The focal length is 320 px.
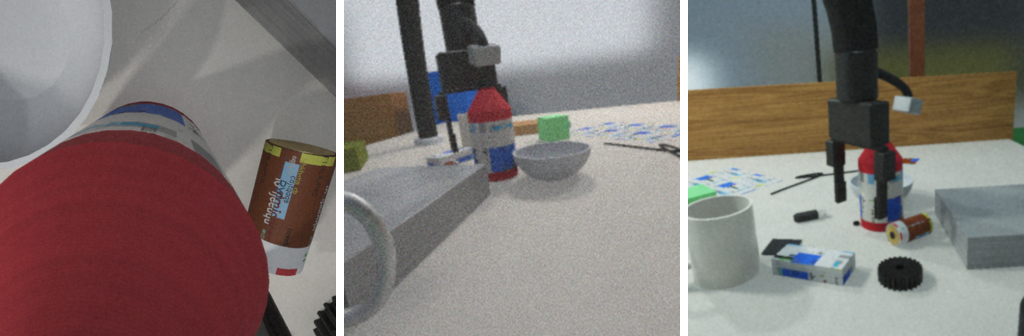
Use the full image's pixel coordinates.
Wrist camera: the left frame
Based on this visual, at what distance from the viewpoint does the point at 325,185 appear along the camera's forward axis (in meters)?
0.146

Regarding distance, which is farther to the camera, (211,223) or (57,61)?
(57,61)

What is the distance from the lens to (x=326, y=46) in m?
0.123

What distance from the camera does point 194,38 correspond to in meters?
0.157

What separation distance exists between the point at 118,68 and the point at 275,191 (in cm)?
9.7

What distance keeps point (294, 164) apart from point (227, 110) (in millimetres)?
45

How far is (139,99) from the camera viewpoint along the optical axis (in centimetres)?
16.5

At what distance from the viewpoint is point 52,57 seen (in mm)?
155

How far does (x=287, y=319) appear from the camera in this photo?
0.664 ft

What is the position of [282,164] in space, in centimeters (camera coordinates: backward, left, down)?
(-14.5, -5.1, -0.1)

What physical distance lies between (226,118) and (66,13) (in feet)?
0.307

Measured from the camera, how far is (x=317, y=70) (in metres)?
0.150

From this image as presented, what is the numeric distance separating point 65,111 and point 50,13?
47 millimetres

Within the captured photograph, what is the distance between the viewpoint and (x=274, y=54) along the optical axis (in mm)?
159

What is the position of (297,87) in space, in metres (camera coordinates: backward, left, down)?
(-0.164, -0.065, -0.041)
